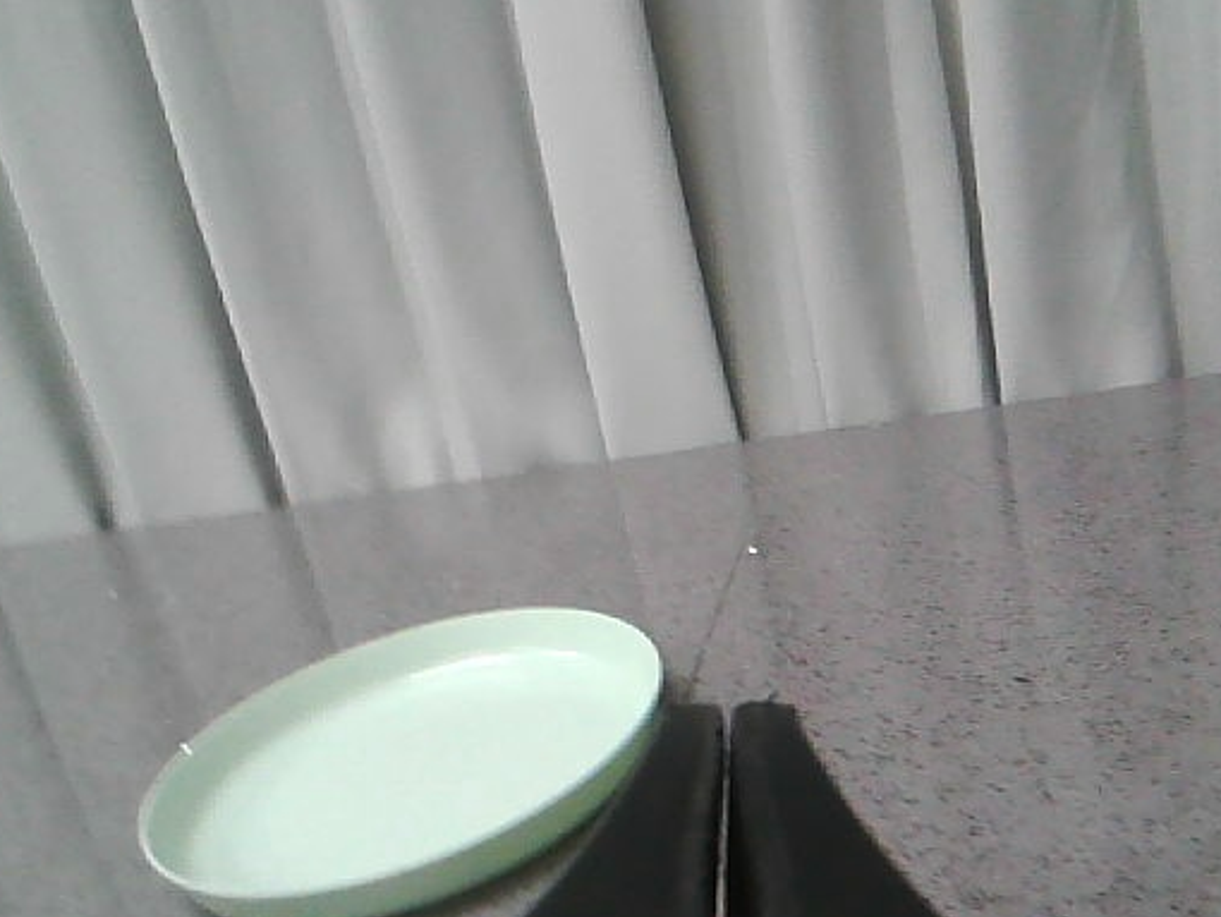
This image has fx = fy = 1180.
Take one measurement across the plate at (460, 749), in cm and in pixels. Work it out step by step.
Actual span ≈ 18.0 cm
Endpoints: (151, 868), (662, 672)
Apparent span = sqrt((662 - 151)^2 + (868 - 672)^2) = 547 px
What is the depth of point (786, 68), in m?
0.724
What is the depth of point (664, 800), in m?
0.094
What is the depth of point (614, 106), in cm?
72.9
